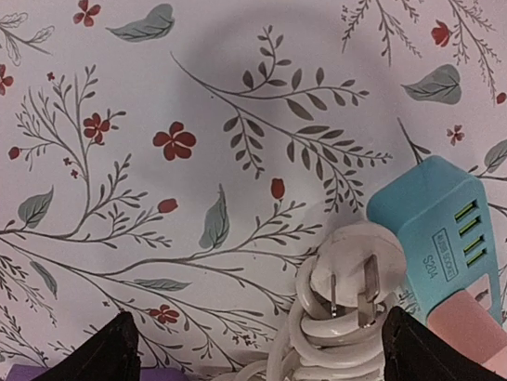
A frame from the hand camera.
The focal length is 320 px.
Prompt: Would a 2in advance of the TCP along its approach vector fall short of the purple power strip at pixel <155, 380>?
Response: nope

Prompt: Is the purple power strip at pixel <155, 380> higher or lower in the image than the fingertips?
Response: lower

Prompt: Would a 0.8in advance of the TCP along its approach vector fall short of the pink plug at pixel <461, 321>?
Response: nope

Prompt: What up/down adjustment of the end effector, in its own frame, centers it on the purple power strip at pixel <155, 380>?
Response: down by 4.1in

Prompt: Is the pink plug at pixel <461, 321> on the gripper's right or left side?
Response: right

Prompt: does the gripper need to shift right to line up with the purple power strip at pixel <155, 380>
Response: nope

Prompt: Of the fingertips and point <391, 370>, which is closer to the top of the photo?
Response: the fingertips

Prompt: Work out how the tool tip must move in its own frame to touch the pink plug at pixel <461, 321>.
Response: right by 3.6in / down by 0.9in / forward by 0.4in

